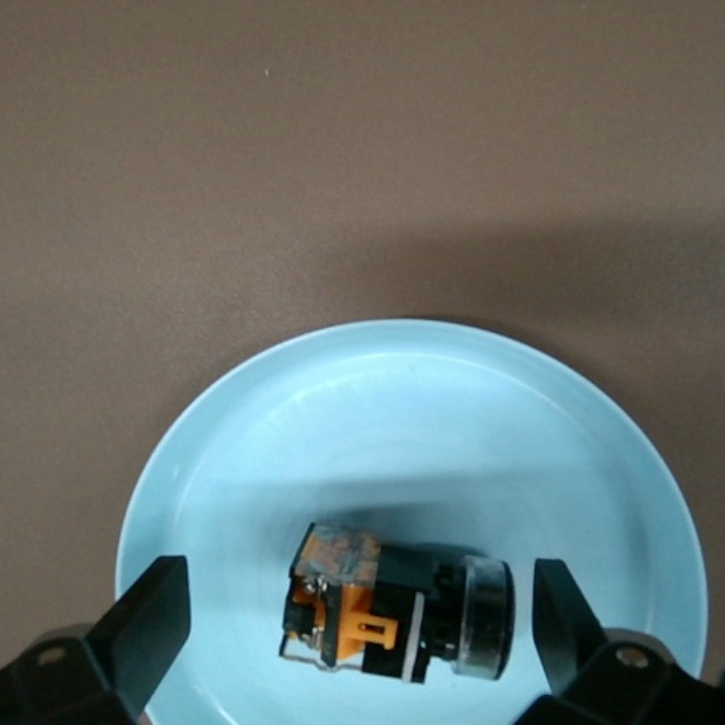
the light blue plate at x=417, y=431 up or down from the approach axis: Up
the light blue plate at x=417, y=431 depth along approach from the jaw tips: 1.1 in
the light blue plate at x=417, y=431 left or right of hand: Right
